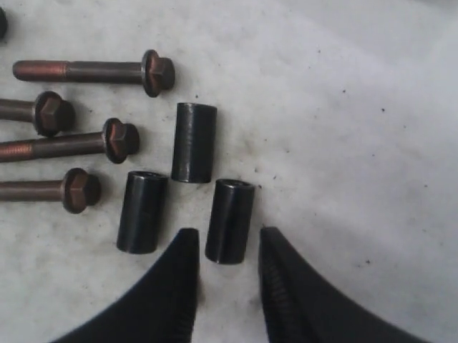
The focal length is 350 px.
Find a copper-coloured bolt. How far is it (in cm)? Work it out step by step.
Pixel: (79, 191)
Edges: (20, 201), (100, 186)
Apparent size = √((100 − 20)² + (201 − 186)²) = 81 px
Real size ≈ 3.8 cm
Depth = focal length × real size / apparent size = 350 × 3.8 / 81 = 16.4 cm
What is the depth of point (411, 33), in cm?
15.7
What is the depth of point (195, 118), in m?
0.149
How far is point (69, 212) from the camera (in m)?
0.157
